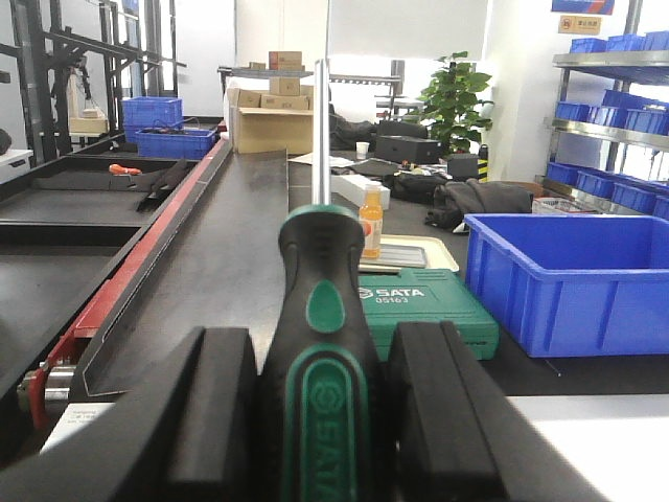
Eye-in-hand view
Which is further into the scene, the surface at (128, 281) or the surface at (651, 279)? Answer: Probably the surface at (128, 281).
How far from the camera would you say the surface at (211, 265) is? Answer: The camera is 47.8 inches from the surface at (211, 265).
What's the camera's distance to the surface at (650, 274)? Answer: It's roughly 34.4 inches from the lens.
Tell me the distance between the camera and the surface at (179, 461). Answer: It's about 2.9 inches away.
